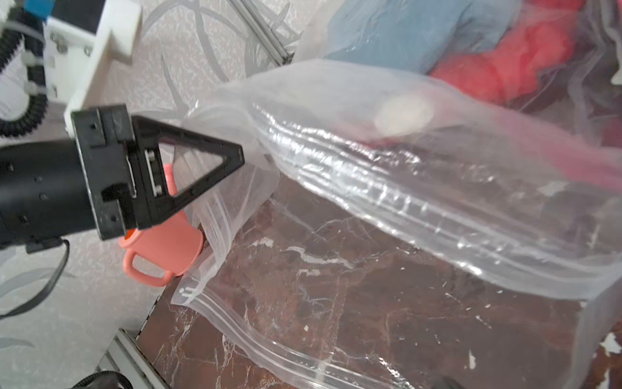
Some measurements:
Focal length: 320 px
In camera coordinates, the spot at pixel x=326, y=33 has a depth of 524 millimeters.
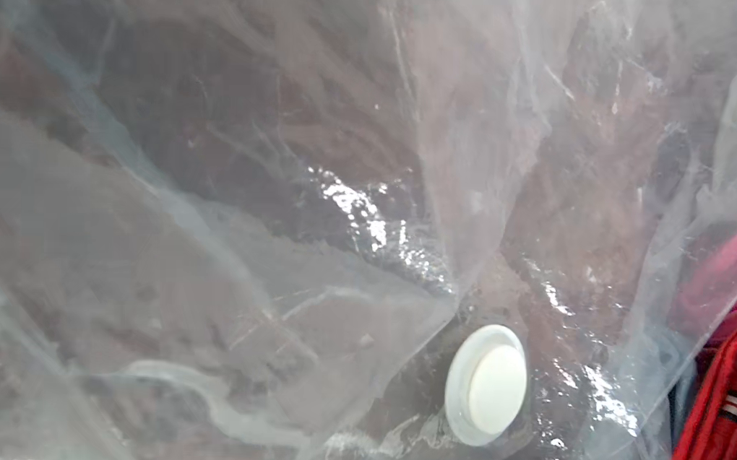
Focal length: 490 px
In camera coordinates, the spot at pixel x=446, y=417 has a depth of 221 millimeters.
